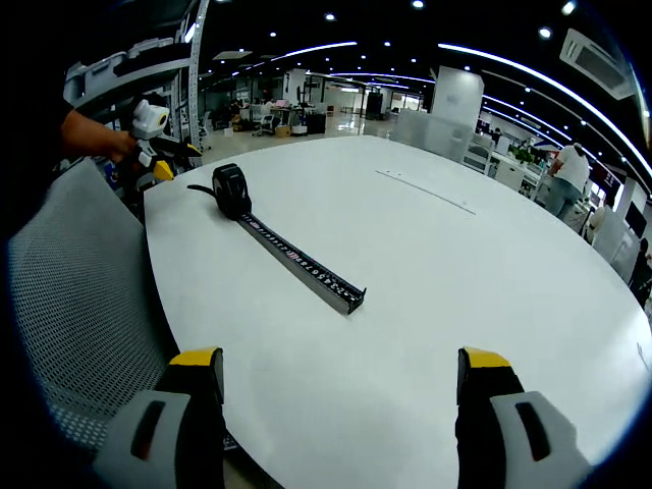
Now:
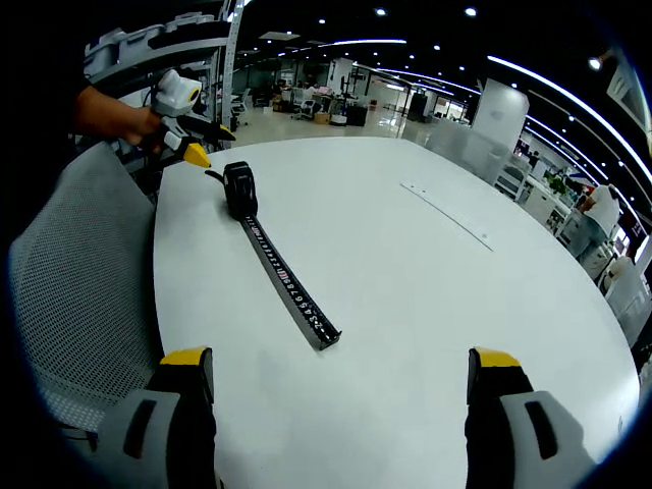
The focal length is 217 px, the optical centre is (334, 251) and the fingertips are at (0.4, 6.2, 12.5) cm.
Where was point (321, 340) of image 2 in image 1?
[348, 303]
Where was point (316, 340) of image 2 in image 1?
[341, 305]
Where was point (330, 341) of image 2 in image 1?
[357, 303]
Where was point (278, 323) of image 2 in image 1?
[296, 298]
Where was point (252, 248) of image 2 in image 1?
[254, 239]
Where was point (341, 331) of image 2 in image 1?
[364, 291]
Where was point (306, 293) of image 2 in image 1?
[320, 266]
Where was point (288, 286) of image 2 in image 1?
[302, 264]
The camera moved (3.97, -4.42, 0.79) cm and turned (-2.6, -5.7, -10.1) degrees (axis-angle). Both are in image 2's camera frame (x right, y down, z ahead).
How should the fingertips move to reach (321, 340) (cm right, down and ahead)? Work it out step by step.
Same point in image 1: (348, 303)
Lens distortion: too large to triangulate
Depth ≈ 20.7 cm
Right of the camera ≈ -1.4 cm
Down from the camera ≈ 9.1 cm
From the fingertips = (right, down, depth) − fingertips = (-1.4, 9.1, 20.7) − (0.4, 6.2, 12.5) = (-1.8, 2.9, 8.2) cm
Between the fingers? no
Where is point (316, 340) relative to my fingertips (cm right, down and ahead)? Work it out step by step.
Same point in image 1: (341, 305)
Lens distortion: too large to triangulate
Depth ≈ 21.9 cm
Right of the camera ≈ -2.0 cm
Down from the camera ≈ 9.6 cm
From the fingertips = (right, down, depth) − fingertips = (-2.0, 9.6, 21.9) − (0.4, 6.2, 12.5) = (-2.4, 3.4, 9.4) cm
Between the fingers? no
